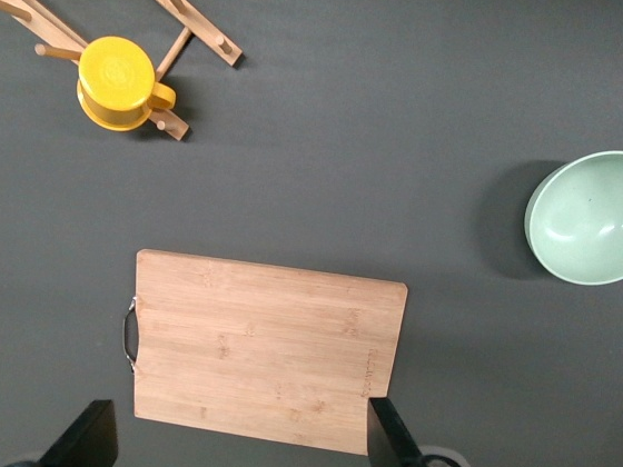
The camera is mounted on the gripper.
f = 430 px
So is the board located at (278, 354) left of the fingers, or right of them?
right
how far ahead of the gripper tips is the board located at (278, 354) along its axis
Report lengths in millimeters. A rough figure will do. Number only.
375
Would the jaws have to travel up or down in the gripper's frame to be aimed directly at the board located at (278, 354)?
down
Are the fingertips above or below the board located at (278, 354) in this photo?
below
